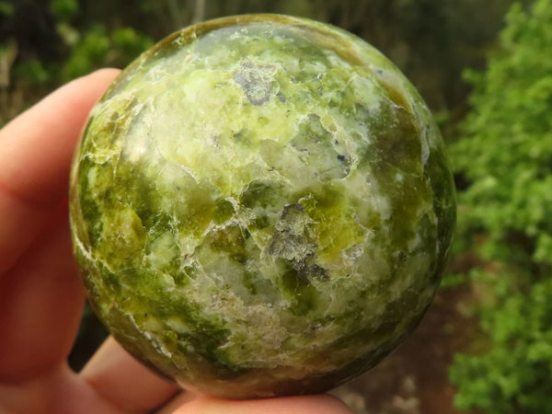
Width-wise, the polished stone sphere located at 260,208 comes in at 0.058 m.
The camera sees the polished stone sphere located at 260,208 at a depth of 0.128 m.
